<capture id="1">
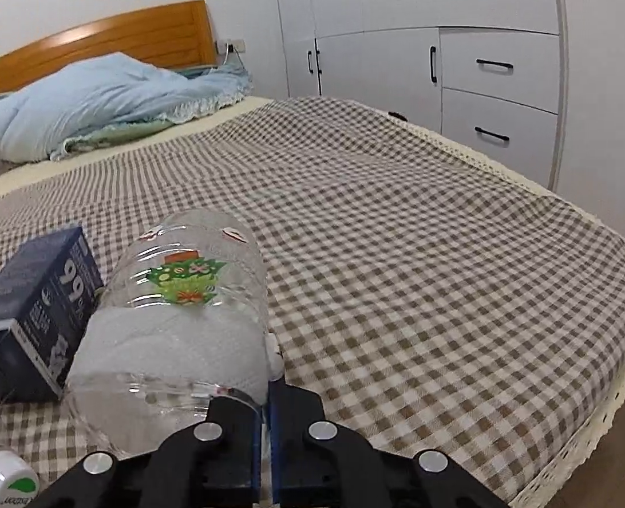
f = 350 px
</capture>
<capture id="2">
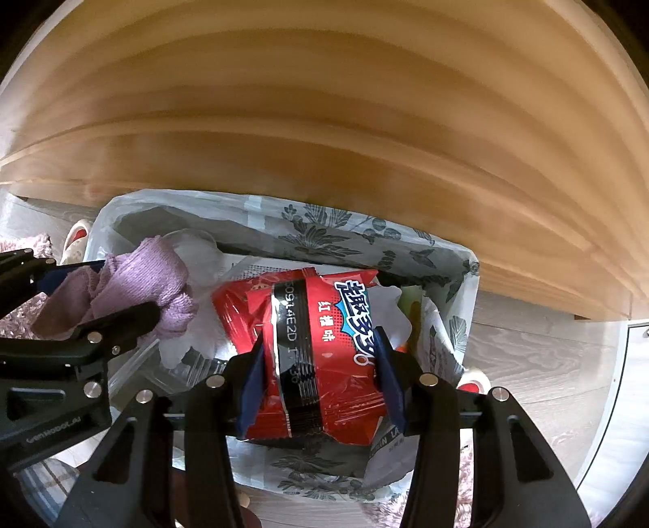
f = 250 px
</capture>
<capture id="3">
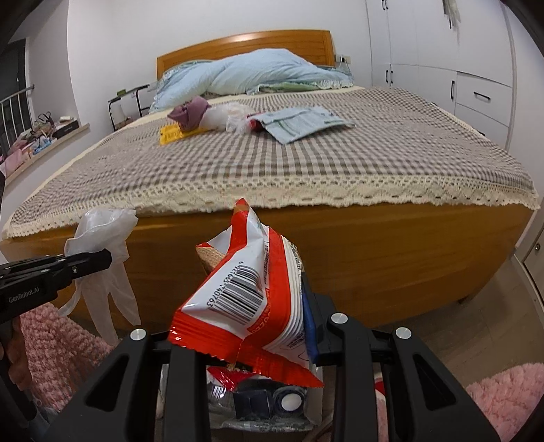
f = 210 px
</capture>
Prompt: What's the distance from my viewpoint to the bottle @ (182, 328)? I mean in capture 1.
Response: 9.0 cm.

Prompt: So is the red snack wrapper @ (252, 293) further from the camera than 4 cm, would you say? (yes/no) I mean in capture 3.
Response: Yes.

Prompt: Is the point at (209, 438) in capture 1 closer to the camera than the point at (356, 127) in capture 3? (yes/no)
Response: Yes.

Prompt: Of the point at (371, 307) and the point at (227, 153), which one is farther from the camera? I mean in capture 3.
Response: The point at (371, 307).

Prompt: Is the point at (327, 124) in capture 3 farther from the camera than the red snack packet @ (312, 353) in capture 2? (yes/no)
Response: Yes.

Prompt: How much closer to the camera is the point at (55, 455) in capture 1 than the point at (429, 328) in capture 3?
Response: 30.1 cm.

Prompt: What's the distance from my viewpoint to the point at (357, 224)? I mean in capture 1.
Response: 33.1 cm.

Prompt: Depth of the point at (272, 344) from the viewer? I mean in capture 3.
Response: 7.6 cm.

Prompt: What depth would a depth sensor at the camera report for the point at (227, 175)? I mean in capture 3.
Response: 22.0 cm.

